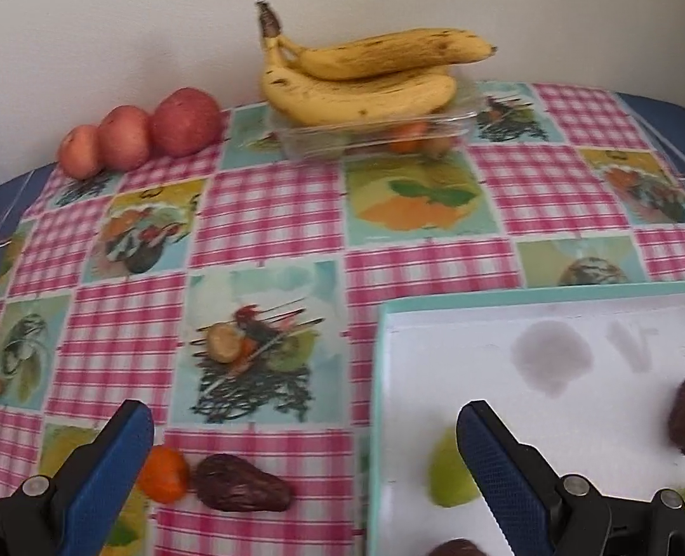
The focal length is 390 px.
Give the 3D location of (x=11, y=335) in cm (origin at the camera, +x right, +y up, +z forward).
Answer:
(-32.8, -5.4, 28.1)

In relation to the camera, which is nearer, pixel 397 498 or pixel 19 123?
pixel 397 498

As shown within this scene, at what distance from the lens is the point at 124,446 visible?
8.1 cm

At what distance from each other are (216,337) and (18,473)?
21.6cm

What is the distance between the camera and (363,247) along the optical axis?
0.279 metres

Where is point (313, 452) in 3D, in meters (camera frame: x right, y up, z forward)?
(-0.015, -0.101, 0.209)

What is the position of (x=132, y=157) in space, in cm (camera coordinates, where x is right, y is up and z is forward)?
(-23.2, 13.9, 37.7)

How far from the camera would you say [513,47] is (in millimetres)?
375

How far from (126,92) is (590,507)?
1.818ft

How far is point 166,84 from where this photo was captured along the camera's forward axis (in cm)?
40.3

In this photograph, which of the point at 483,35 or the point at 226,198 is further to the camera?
the point at 483,35

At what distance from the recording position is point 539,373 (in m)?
0.216

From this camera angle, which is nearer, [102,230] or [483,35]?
[102,230]

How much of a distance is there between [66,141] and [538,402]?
1.796 ft

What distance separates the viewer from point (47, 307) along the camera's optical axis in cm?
29.3

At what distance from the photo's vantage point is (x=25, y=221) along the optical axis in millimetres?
376

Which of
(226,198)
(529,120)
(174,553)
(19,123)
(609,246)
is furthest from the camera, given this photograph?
(19,123)

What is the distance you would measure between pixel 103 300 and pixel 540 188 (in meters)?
0.385

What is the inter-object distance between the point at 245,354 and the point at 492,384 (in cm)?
16.0

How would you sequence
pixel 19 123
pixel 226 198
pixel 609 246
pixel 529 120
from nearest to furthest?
pixel 609 246 → pixel 226 198 → pixel 529 120 → pixel 19 123

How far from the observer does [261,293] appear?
0.273m

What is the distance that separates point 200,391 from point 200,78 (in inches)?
14.48

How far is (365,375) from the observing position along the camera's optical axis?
0.233 metres
